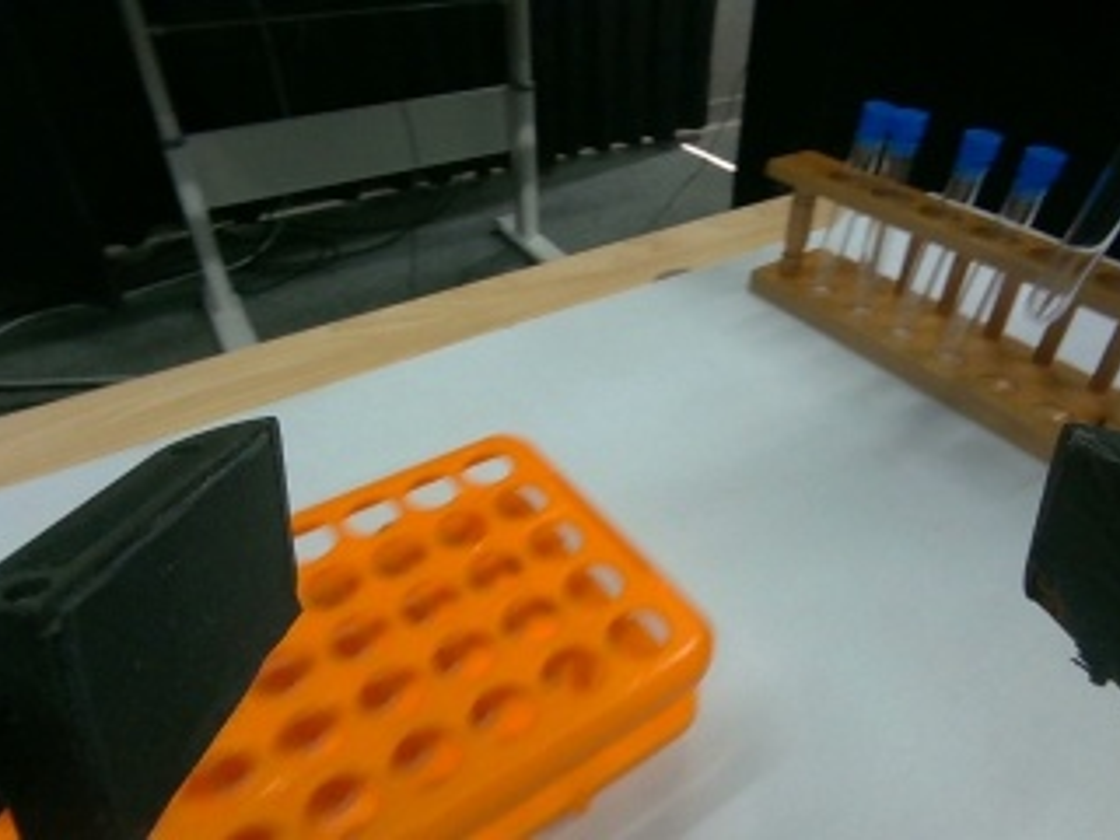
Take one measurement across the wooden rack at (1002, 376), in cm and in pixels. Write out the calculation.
Physical span ≈ 9.1 cm
Edge pixels: (951, 404), (1017, 227)
Apparent span = √((1017 - 951)² + (404 - 227)²) = 189 px
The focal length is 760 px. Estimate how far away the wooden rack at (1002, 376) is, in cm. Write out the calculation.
Depth = focal length · physical span / apparent span = 760 · 9.1 / 189 = 36.6 cm
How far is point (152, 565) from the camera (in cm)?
6.5
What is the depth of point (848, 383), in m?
0.41
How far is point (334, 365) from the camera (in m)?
0.45
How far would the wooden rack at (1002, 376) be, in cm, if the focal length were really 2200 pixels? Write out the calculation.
Depth = focal length · physical span / apparent span = 2200 · 9.1 / 189 = 105.9 cm
